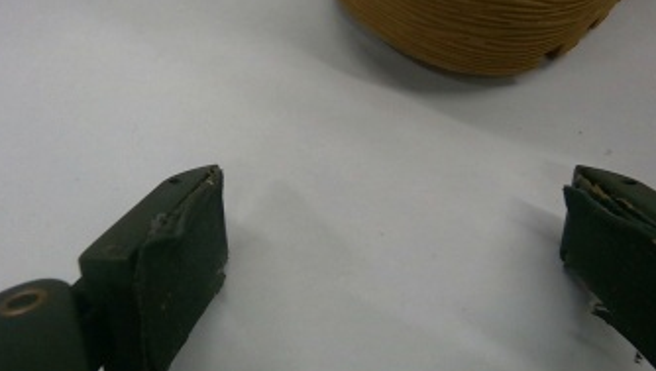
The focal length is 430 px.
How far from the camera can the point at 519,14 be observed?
0.099m

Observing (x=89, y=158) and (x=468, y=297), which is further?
(x=89, y=158)

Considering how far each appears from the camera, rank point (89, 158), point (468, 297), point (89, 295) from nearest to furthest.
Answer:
point (89, 295)
point (468, 297)
point (89, 158)

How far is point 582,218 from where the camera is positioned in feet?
0.258

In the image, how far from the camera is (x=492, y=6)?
0.098 meters

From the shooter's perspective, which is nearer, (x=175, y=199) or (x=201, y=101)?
(x=175, y=199)

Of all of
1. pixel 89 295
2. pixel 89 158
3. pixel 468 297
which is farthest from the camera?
pixel 89 158

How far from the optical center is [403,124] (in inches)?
4.71

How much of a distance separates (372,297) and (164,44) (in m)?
0.103

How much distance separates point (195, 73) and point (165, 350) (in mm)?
88

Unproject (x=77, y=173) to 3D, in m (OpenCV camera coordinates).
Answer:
(-0.067, -0.003, 0.119)

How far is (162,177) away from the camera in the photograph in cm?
11.7

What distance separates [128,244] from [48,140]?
8.0 centimetres

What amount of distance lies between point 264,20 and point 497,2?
0.076 meters

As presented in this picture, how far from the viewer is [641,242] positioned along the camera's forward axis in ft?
0.211

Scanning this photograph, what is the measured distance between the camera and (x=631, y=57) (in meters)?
0.125

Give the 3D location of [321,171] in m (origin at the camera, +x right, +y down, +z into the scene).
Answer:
(-0.002, -0.004, 0.115)

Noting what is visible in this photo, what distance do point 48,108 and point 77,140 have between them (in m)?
0.017

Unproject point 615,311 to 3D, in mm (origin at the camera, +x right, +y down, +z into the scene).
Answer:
(51, 22, 73)

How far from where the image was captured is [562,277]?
0.321ft

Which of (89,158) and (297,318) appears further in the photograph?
(89,158)

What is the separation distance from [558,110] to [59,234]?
139mm

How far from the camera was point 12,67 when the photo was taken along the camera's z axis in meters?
0.138
